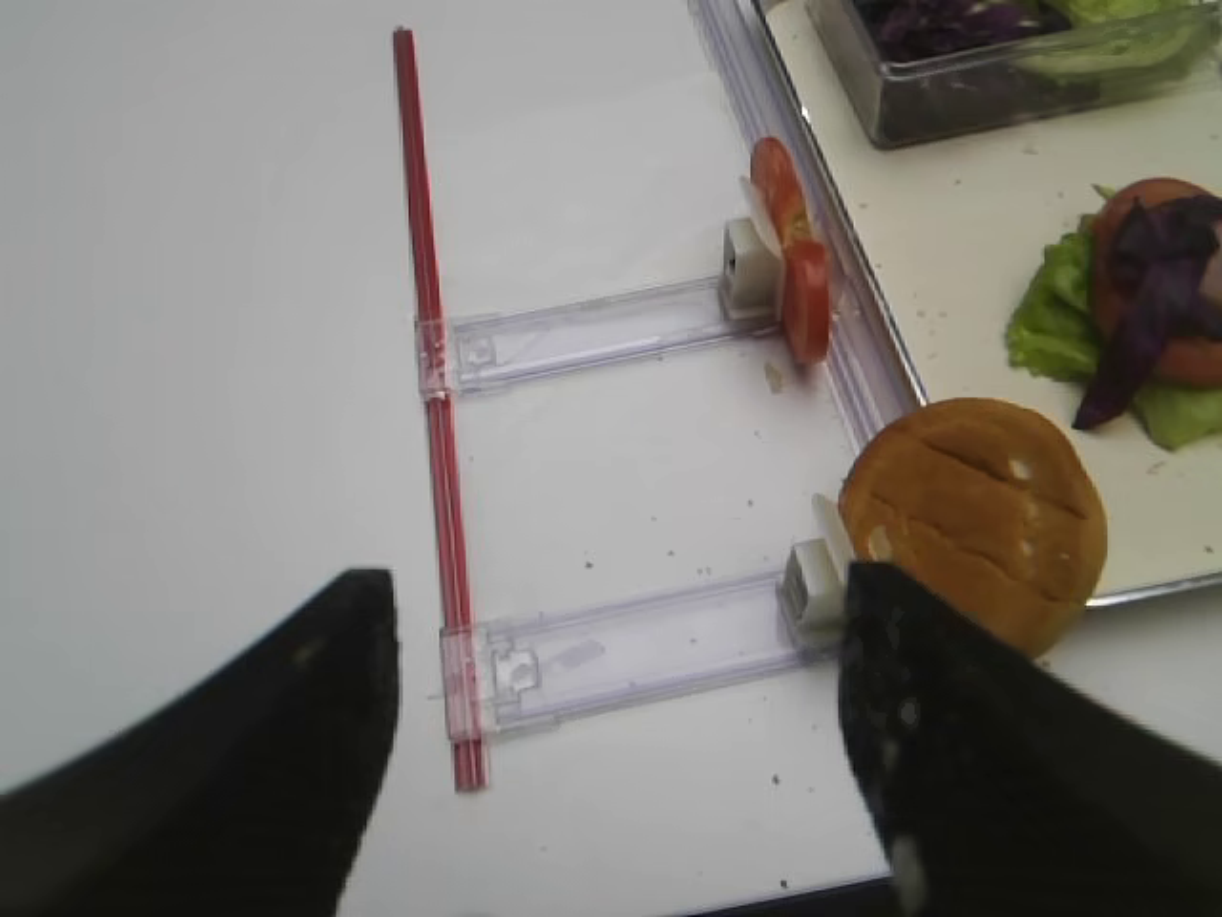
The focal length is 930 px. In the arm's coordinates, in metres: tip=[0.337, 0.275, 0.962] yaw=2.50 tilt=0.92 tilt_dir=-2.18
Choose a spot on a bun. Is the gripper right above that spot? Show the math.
Bun: pixel (974, 495)
Going straight down, the gripper lands at: (643, 838)
Gap right in the image ≈ 0.106 m
Gap up in the image ≈ 0.088 m
Image right, in the arm's axes = (cos(yaw), sin(yaw)) = (cos(2.50), sin(2.50)) = (-0.801, 0.598)
Image up, in the arm's axes = (-sin(yaw), cos(yaw)) = (-0.598, -0.801)
Move = gap right * image right + gap up * image up = 0.106 * (-0.801, 0.598) + 0.088 * (-0.598, -0.801) = (-0.138, -0.007) m
Target = tip + move = (0.337, 0.275) + (-0.138, -0.007) = (0.199, 0.268) m
Length of the move = sqrt((-0.138)^2 + (-0.007)^2) = 0.138 m
Lined up (within 0.02 m)? 0.138 >= 0.02, so no
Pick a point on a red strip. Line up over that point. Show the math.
Red strip: pixel (443, 453)
Going straight down, the gripper lands at: (643, 838)
Gap right in the image ≈ -0.077 m
Gap up in the image ≈ 0.143 m
Image right, in the arm's axes = (cos(yaw), sin(yaw)) = (cos(2.50), sin(2.50)) = (-0.801, 0.598)
Image up, in the arm's axes = (-sin(yaw), cos(yaw)) = (-0.598, -0.801)
Move = gap right * image right + gap up * image up = -0.077 * (-0.801, 0.598) + 0.143 * (-0.598, -0.801) = (-0.024, -0.161) m
Target = tip + move = (0.337, 0.275) + (-0.024, -0.161) = (0.313, 0.114) m
Length of the move = sqrt((-0.024)^2 + (-0.161)^2) = 0.163 m
Lined up before the move (within 0.02 m)? 0.163 >= 0.02, so no
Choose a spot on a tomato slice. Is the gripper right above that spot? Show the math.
Tomato slice: pixel (804, 295)
Going straight down, the gripper lands at: (643, 838)
Gap right in the image ≈ 0.064 m
Gap up in the image ≈ 0.173 m
Image right, in the arm's axes = (cos(yaw), sin(yaw)) = (cos(2.50), sin(2.50)) = (-0.801, 0.598)
Image up, in the arm's axes = (-sin(yaw), cos(yaw)) = (-0.598, -0.801)
Move = gap right * image right + gap up * image up = 0.064 * (-0.801, 0.598) + 0.173 * (-0.598, -0.801) = (-0.155, -0.100) m
Target = tip + move = (0.337, 0.275) + (-0.155, -0.100) = (0.182, 0.175) m
Length of the move = sqrt((-0.155)^2 + (-0.100)^2) = 0.184 m
Lined up (within 0.02 m)? 0.184 >= 0.02, so no
